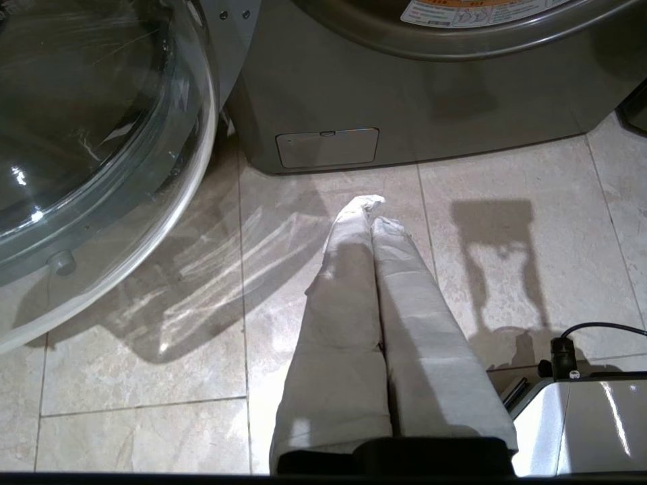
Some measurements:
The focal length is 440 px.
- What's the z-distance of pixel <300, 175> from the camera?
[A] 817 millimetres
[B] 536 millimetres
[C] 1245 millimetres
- A
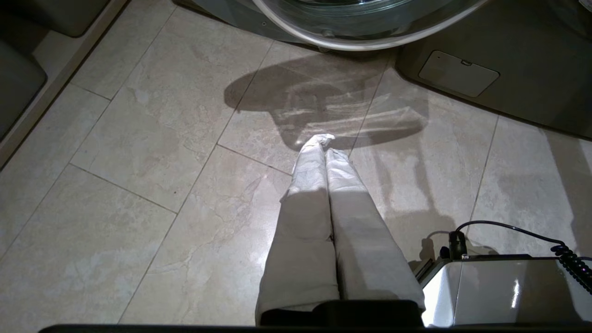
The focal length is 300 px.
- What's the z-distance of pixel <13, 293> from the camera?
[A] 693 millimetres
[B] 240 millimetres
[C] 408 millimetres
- A
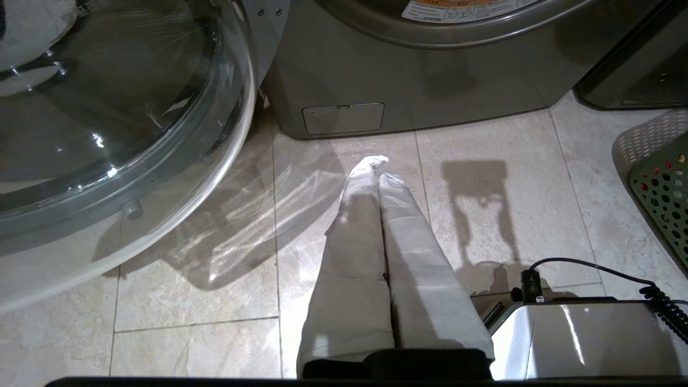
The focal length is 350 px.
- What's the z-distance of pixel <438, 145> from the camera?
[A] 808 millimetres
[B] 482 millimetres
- A
